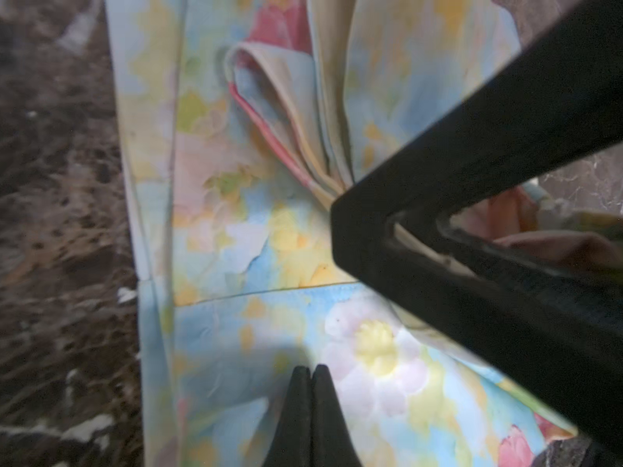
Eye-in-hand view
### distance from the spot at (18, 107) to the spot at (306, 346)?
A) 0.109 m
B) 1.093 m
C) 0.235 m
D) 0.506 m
A

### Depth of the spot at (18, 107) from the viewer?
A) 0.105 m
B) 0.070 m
B

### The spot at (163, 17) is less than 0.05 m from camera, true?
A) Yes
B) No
B

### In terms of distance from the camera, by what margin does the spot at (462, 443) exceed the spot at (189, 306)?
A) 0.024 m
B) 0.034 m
B

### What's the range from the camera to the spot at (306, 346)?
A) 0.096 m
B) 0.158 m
A

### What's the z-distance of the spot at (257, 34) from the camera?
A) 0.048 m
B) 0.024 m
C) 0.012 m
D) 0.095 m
D

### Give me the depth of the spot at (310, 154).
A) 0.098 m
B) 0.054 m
A

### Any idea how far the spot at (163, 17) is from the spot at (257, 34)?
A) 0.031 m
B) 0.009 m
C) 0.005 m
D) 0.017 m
A

